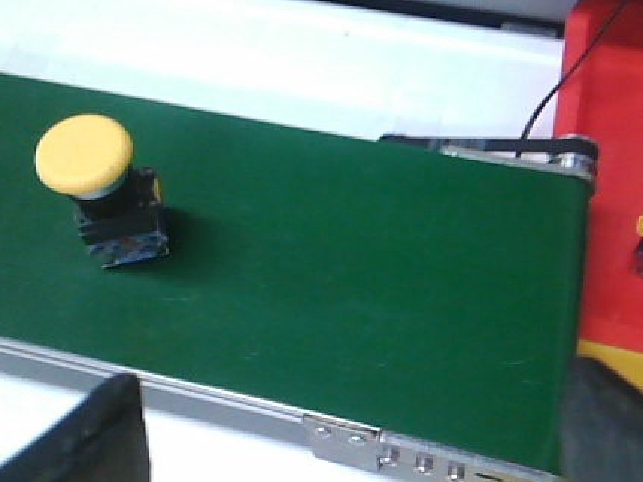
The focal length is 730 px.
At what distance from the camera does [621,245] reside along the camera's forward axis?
0.42 m

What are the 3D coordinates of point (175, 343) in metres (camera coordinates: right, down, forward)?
(-0.066, 0.046, 0.337)

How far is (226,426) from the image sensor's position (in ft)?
1.27

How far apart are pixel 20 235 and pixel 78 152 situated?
3.40 inches

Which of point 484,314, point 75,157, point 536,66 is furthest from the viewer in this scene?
point 536,66

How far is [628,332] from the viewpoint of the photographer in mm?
365

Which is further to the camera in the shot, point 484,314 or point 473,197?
point 473,197

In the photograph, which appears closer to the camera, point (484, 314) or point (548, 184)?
point (484, 314)

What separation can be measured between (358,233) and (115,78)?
24.3cm

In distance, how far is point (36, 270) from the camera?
358 millimetres

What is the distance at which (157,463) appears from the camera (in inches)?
15.03

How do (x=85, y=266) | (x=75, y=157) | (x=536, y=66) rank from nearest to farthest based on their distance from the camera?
1. (x=75, y=157)
2. (x=85, y=266)
3. (x=536, y=66)

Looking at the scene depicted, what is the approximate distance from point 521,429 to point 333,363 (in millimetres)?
85

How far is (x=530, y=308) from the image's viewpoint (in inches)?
13.19

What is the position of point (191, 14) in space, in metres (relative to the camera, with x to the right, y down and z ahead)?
(-0.094, -0.165, 0.536)

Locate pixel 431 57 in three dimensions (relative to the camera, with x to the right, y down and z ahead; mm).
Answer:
(76, -127, 503)

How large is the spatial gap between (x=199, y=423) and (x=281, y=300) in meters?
0.09

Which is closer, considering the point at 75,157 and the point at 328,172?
the point at 75,157

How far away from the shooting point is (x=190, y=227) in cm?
36.5

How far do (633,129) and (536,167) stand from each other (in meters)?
0.13

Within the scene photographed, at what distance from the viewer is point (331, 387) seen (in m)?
0.32

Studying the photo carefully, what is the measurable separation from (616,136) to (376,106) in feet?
0.51

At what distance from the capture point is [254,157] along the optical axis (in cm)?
38.3
